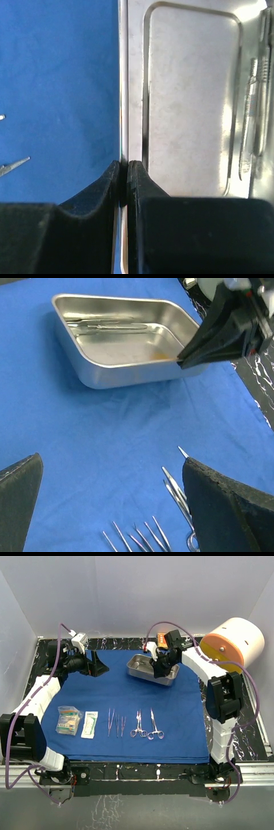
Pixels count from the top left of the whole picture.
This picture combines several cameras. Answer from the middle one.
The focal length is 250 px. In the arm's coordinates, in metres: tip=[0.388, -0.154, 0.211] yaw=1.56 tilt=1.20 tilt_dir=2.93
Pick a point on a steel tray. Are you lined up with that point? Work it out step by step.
Steel tray: at (124, 342)
Going straight down, the gripper lands at: (45, 484)
Error right in the picture ≈ 0.114 m
Error up in the picture ≈ 0.242 m
Picture right, in the arm's axes = (cos(yaw), sin(yaw)) = (cos(1.56), sin(1.56)) = (0.011, 1.000)
Picture up, in the arm's axes = (-sin(yaw), cos(yaw)) = (-1.000, 0.011)
Move = error right × picture right + error up × picture up = 0.114 × (0.011, 1.000) + 0.242 × (-1.000, 0.011) = (-0.241, 0.117) m
New position = tip + move = (0.388, -0.154) + (-0.241, 0.117) = (0.147, -0.037) m
Distance to move = √((-0.241)² + 0.117²) = 0.268 m
Lined up (within 0.02 m)? 0.268 ≥ 0.02, so no
